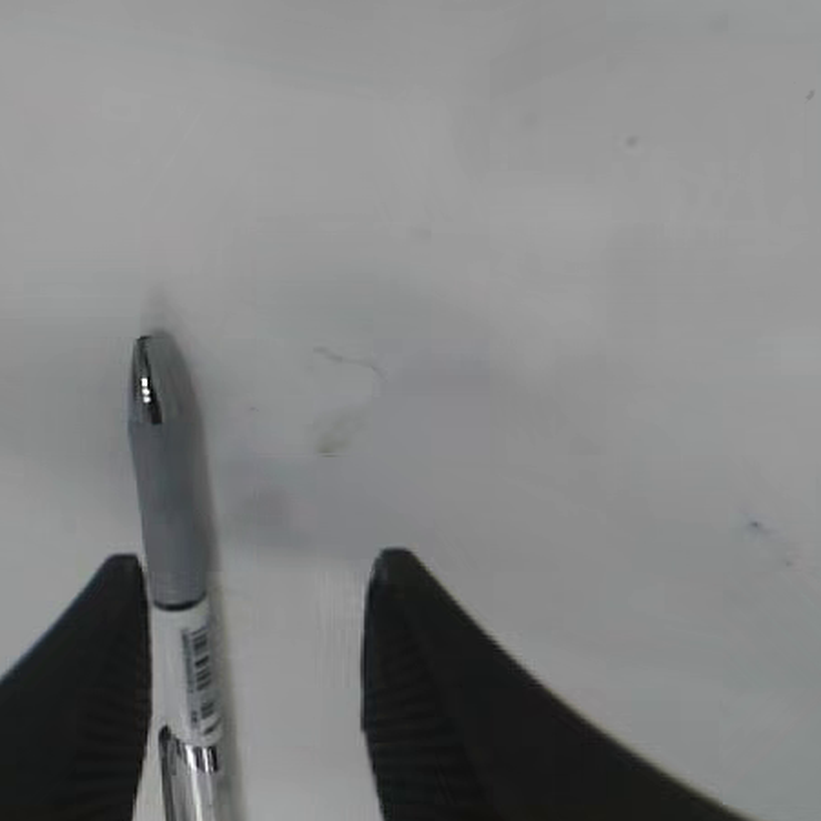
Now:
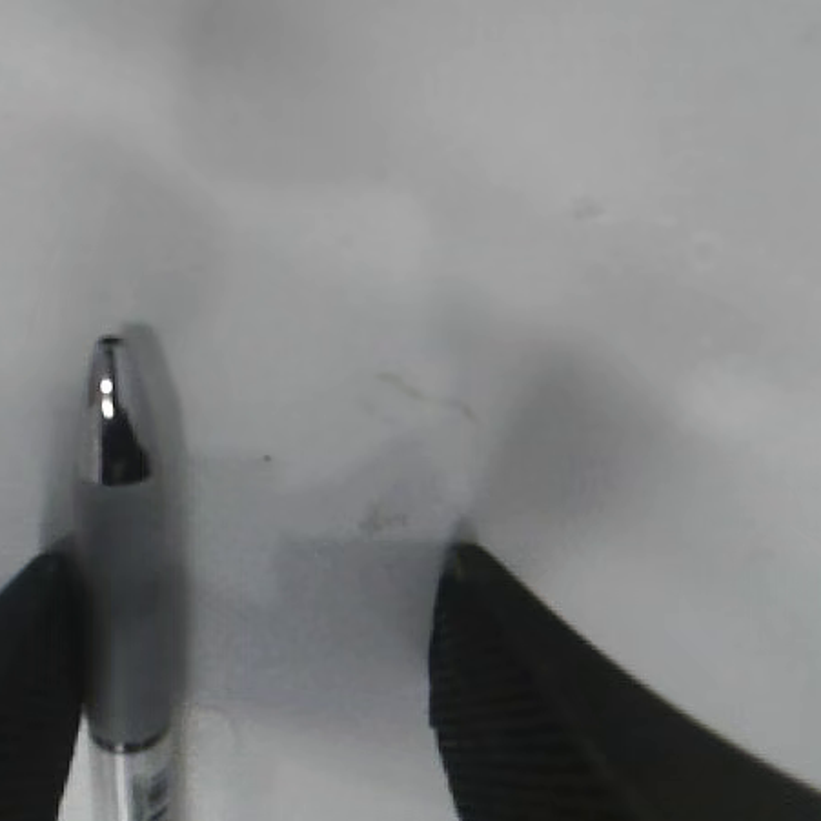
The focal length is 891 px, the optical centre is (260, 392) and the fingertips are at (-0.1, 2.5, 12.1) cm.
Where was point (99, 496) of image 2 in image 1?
[143, 431]
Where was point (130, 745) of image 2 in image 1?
[177, 605]
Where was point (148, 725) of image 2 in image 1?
[188, 592]
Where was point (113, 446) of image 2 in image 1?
[150, 410]
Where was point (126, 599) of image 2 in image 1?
[165, 499]
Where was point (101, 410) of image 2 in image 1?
[141, 396]
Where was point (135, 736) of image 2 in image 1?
[180, 599]
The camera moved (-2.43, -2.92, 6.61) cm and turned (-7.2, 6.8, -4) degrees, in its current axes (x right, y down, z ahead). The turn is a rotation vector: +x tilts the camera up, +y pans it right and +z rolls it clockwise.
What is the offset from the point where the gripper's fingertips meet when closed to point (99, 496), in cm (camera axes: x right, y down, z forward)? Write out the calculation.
Match in image 1: (143, 431)
Lens distortion: small
With the camera's turn undone = (143, 431) rotated by (7.2, -6.8, 4) degrees = (34, 306)
Parallax in y = 306 - 496 = -190 px
Pixels from centre = 306 - 392 = -86 px
Depth = (focal length * move down - pixels from centre * move ahead) / parallax = (891 * (-2.92) - (-86) * 6.61) / (-190) = (-2601.72 - (-568.46)) / (-190) = -2033.26 / (-190) = 10.7 cm
Right of the camera = (x - centre x) * depth / focal length = (99 - 260) * 10.7 / 891 = -1.9 cm
Down from the camera = (y - centre y) * depth / focal length = (496 - 392) * 10.7 / 891 = 1.2 cm
Offset = (right, down, depth) - fingertips = (-1.9, 1.2, 10.7) - (-0.1, 2.5, 12.1) = (-1.8, -1.3, -1.4) cm
Between the fingers? maybe
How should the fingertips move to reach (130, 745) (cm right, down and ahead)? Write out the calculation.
Match in image 1: (177, 605)
Lens distortion: small
With the camera's turn undone = (177, 605) rotated by (7.2, -6.8, 4) degrees = (61, 482)
Parallax in y = 482 - 745 = -263 px
Pixels from centre = 482 - 392 = 90 px
Depth = (focal length * move down - pixels from centre * move ahead) / parallax = (891 * (-2.92) - 90 * 6.61) / (-263) = (-2601.72 - 594.9) / (-263) = -3196.62 / (-263) = 12.2 cm
Right of the camera = (x - centre x) * depth / focal length = (130 - 260) * 12.2 / 891 = -1.8 cm
Down from the camera = (y - centre y) * depth / focal length = (745 - 392) * 12.2 / 891 = 4.8 cm
Offset = (right, down, depth) - fingertips = (-1.8, 4.8, 12.2) - (-0.1, 2.5, 12.1) = (-1.7, 2.3, 0.1) cm
Between the fingers? no
